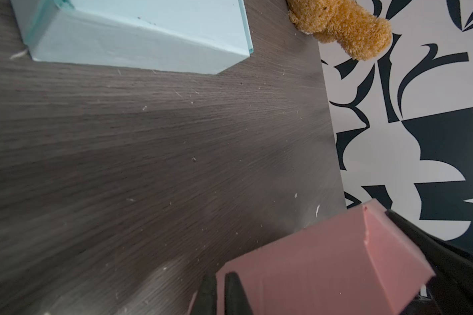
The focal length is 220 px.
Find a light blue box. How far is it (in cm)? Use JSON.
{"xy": [165, 20], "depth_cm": 11.8}
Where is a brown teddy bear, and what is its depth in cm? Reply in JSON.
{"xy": [325, 14], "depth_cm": 40.5}
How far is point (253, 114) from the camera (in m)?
0.271
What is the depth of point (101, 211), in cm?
12.0
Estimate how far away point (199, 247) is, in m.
0.174
